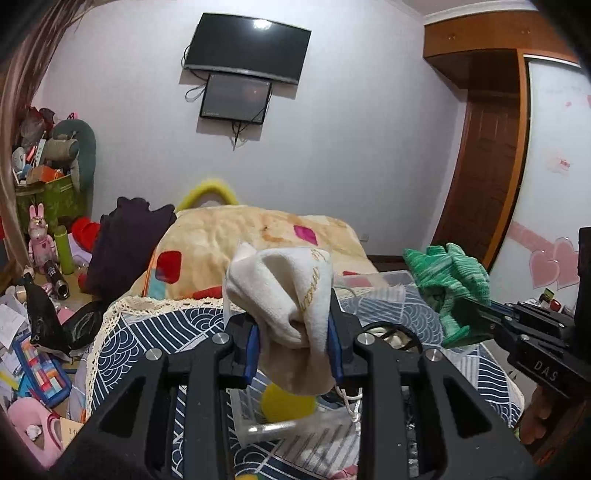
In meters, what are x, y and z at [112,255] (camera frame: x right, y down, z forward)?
(-0.495, 0.046, 0.464)

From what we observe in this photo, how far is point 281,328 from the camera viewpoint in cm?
8.6

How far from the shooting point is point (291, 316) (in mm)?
88

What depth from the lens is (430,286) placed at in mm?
158

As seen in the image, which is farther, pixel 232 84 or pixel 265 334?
pixel 232 84

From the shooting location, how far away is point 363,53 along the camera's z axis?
1.221 metres

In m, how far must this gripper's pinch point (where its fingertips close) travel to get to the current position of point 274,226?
0.632

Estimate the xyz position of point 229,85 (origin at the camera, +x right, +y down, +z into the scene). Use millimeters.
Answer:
(-391, -910, 1080)

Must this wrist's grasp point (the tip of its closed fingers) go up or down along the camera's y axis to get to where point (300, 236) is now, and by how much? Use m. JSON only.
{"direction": "up", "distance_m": 0.041}

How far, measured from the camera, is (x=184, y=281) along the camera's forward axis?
509 mm

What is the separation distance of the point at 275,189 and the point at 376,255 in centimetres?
118.2

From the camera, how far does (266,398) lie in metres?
0.158

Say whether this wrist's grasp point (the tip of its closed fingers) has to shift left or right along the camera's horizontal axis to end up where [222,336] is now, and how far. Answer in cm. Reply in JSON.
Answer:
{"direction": "left", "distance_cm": 2.8}

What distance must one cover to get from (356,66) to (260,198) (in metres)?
1.227

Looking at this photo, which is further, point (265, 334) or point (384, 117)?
point (384, 117)

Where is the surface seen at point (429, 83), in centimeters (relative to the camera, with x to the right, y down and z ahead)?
(122.2, -142.1, 143.9)

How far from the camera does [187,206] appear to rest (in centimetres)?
137.4

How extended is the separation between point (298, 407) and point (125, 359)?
0.641ft

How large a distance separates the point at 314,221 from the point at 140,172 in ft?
3.921

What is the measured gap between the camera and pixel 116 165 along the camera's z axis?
110.5cm

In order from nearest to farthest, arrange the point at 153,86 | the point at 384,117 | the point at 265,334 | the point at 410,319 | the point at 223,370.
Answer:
1. the point at 223,370
2. the point at 265,334
3. the point at 410,319
4. the point at 153,86
5. the point at 384,117

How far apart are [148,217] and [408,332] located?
756mm

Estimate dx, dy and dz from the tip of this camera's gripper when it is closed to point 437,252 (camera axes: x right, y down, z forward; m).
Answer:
(0.132, -0.022, 0.050)

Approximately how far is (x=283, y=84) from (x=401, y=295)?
1.425 metres

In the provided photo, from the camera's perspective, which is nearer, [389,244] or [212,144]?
[212,144]

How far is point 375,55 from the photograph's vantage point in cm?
124.2

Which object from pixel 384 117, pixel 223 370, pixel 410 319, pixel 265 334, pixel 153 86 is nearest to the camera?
pixel 223 370
